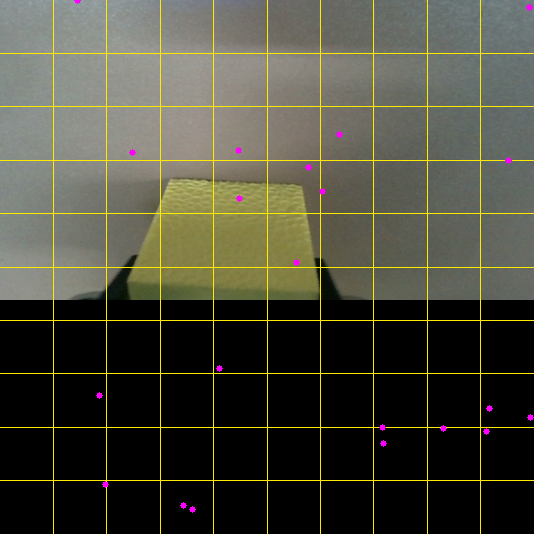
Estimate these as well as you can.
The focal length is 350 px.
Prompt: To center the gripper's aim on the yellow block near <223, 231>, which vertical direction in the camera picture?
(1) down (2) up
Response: (2)

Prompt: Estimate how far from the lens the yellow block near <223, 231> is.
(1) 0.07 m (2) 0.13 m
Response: (2)

